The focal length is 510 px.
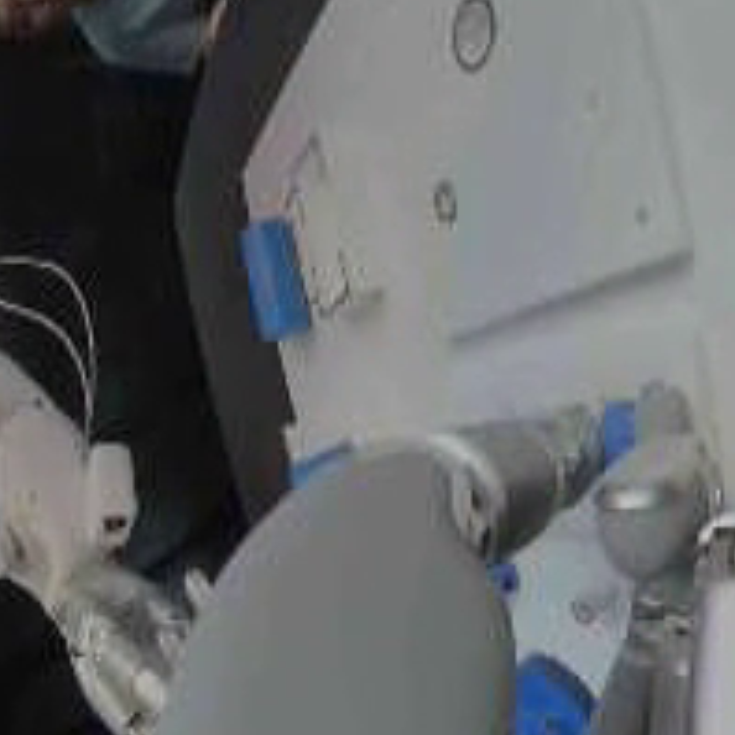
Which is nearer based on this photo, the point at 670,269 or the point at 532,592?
the point at 670,269

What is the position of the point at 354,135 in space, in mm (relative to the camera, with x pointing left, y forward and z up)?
(10, 242, 88)

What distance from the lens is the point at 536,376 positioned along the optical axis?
0.546 ft

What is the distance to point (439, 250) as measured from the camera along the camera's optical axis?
0.20 m

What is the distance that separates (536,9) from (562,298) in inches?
2.96

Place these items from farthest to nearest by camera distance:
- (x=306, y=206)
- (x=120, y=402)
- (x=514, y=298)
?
(x=120, y=402) > (x=306, y=206) > (x=514, y=298)

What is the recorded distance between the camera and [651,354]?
0.409 feet

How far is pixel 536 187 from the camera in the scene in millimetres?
149

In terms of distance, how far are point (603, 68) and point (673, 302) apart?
0.186 ft

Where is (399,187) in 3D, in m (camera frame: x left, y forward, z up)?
(-0.011, 0.217, 0.062)

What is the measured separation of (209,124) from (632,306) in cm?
47.3

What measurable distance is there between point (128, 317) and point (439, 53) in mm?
961

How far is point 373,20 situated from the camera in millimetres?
221

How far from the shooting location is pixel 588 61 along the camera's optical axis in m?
0.13

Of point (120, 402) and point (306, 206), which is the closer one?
point (306, 206)

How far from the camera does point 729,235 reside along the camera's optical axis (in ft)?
0.34

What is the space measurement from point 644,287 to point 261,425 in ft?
1.38

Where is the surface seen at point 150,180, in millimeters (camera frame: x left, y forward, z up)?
(471, 1057, 321)

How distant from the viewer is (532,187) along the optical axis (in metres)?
0.15

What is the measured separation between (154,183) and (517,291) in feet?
3.50

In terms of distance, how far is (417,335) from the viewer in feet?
0.76

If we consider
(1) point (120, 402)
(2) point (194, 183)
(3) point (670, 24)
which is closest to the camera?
(3) point (670, 24)

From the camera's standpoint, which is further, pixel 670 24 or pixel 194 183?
pixel 194 183
